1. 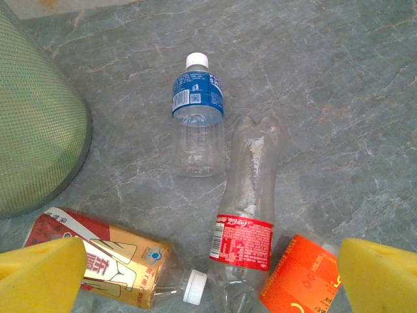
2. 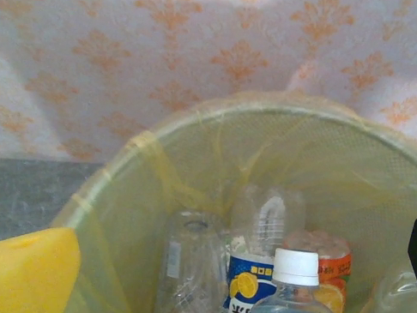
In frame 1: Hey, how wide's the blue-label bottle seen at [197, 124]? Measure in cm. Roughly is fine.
About 6 centimetres
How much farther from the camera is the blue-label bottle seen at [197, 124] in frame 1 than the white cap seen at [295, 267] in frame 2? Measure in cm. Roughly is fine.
6 centimetres
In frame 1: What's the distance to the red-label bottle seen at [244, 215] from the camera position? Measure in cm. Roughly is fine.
About 25 centimetres
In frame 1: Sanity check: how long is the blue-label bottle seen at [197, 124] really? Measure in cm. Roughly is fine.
About 16 centimetres
